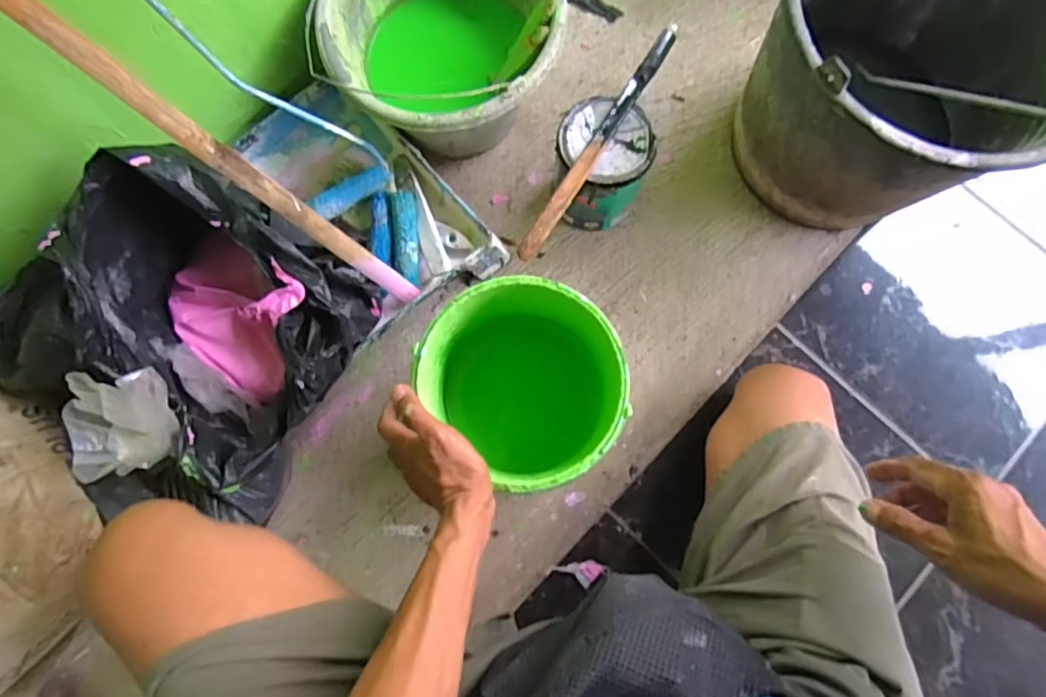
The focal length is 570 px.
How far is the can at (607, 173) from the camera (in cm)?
66.0
